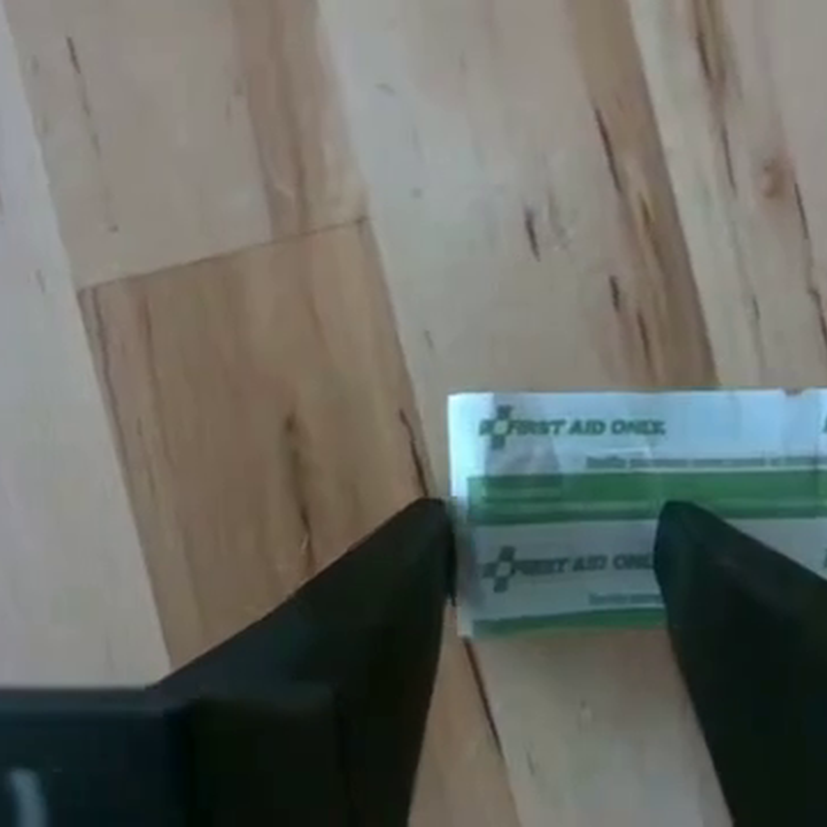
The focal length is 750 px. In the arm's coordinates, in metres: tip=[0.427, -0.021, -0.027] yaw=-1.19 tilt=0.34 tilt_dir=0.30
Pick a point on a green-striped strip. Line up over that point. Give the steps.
Green-striped strip: pixel (818, 492)
Spot straight below the gripper: (567, 549)
Gap right in the picture ≈ 0.036 m
Gap up in the picture ≈ 0.008 m
Picture right, in the arm's axes = (cos(yaw), sin(yaw)) = (cos(-1.19), sin(-1.19)) = (0.372, -0.928)
Picture up, in the arm's axes = (-sin(yaw), cos(yaw)) = (0.928, 0.372)
Move = gap right × picture right + gap up × picture up = 0.036 × (0.372, -0.928) + 0.008 × (0.928, 0.372) = (0.021, -0.030) m
New position = tip + move = (0.427, -0.021) + (0.021, -0.030) = (0.448, -0.051) m
Distance to move = √(0.021² + (-0.030)²) = 0.037 m
Lined up before the move (within 0.02 m)? 0.037 ≥ 0.02, so no
